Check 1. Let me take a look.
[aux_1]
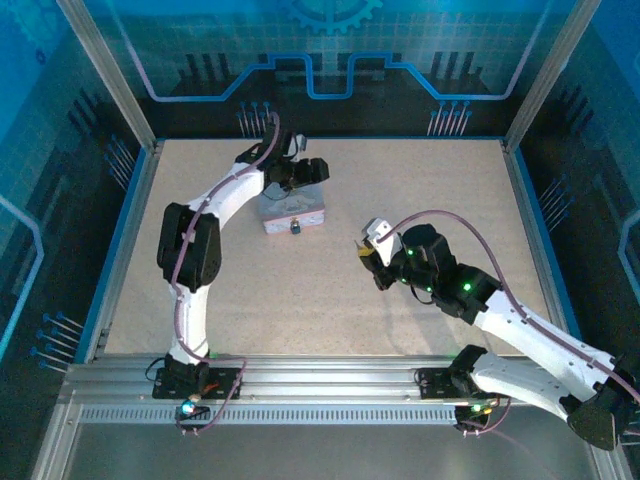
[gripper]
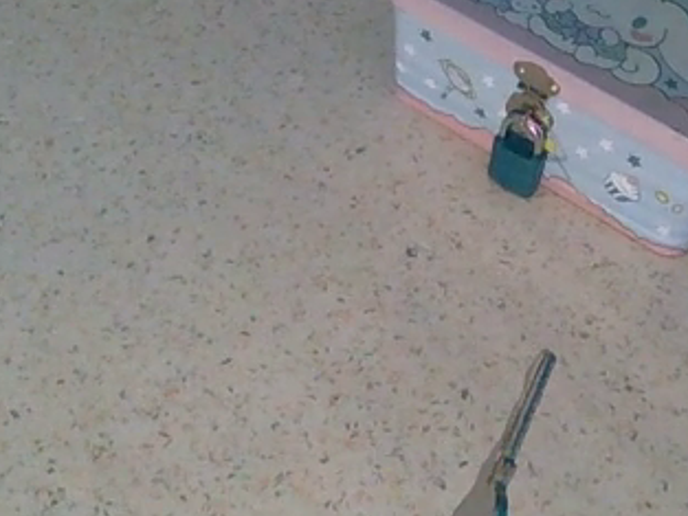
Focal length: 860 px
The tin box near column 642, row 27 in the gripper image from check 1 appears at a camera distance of 351 mm.
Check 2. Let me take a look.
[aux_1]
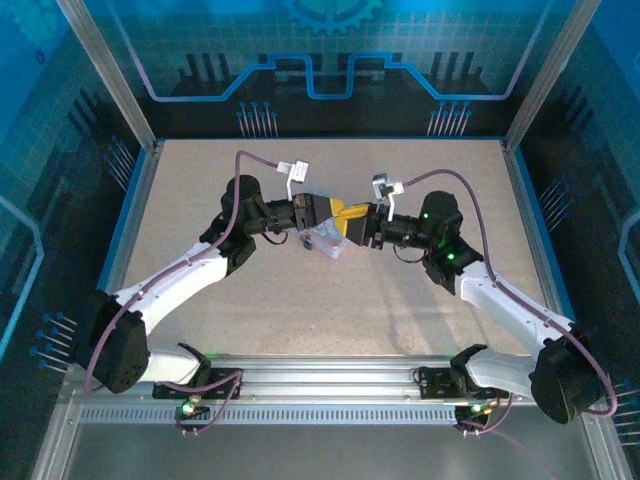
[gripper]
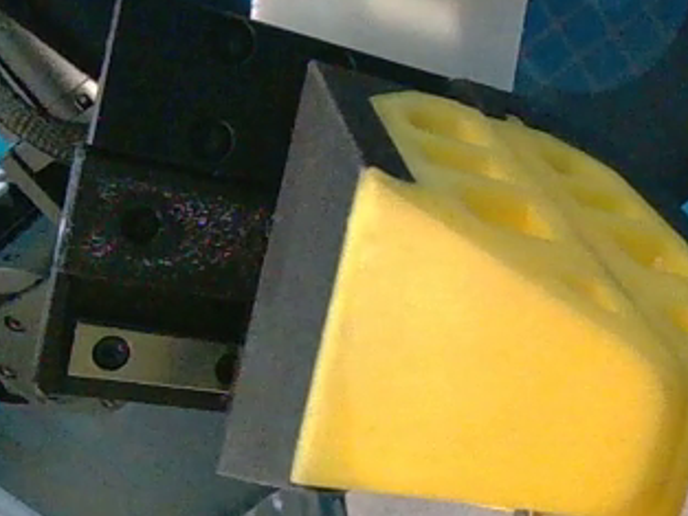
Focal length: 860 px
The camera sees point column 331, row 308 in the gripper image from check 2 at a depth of 85 mm.
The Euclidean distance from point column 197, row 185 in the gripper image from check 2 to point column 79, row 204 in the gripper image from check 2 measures 17 mm.
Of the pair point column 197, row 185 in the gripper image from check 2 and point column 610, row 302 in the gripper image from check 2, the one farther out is point column 197, row 185 in the gripper image from check 2.
